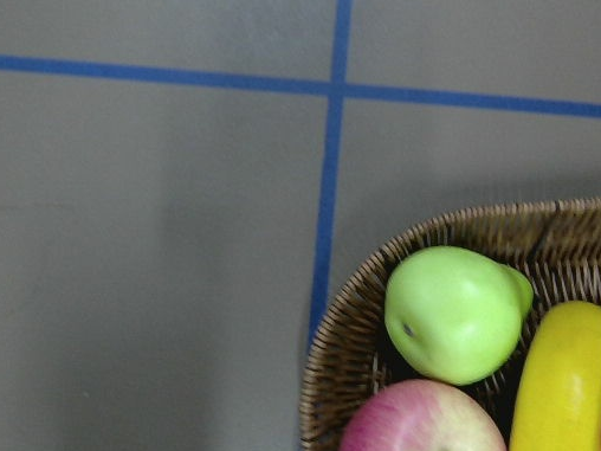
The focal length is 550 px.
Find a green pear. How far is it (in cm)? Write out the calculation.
Position in the image: (451, 313)
Endpoints: (385, 289), (518, 339)
Size in pixels = sqrt((518 - 385)^2 + (339 - 289)^2) = 142 px
Real size ≈ 7.0 cm
Distance = focal length * real size / size in pixels = 550 * 7.0 / 142 = 27.1 cm
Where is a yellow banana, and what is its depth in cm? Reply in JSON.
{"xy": [556, 407], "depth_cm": 25.9}
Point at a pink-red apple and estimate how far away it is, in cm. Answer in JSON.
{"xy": [421, 449], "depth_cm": 25.5}
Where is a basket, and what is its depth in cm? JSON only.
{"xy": [469, 223], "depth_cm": 30.7}
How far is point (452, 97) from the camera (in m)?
0.36
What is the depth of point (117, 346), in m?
0.33
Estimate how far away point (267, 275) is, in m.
0.34
